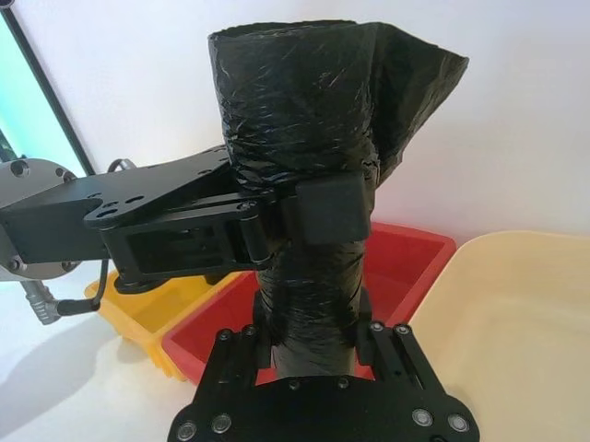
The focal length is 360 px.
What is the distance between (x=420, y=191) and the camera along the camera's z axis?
0.386m

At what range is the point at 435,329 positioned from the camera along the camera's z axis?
0.297 meters

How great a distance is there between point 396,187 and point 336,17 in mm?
183

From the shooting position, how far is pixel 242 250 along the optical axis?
102 mm

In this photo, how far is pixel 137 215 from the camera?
10.3 cm

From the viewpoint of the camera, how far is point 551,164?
0.301 metres

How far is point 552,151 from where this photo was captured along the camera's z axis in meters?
0.296

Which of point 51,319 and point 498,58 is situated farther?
point 498,58

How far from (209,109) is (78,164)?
0.579m

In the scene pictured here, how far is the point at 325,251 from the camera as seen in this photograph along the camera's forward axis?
12.7 cm

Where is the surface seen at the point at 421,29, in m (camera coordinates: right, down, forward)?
(0.107, -0.164, 0.308)

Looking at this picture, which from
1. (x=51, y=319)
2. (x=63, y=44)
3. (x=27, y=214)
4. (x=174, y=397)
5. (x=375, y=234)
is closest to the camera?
(x=27, y=214)

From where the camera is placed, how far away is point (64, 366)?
0.431 metres

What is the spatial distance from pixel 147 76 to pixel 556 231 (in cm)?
58.5

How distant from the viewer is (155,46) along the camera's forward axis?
0.524 meters

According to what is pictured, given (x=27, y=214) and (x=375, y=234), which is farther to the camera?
(x=375, y=234)

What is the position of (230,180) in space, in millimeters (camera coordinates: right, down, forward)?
(-24, -15, 133)

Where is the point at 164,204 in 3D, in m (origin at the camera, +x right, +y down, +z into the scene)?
(-0.040, -0.005, 0.110)

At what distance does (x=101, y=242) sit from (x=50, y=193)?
0.135ft

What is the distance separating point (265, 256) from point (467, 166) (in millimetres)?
303

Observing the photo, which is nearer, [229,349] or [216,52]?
[216,52]

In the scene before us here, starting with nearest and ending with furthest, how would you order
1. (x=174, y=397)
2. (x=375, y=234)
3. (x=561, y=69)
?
1. (x=561, y=69)
2. (x=174, y=397)
3. (x=375, y=234)

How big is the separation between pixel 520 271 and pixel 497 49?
0.199 meters
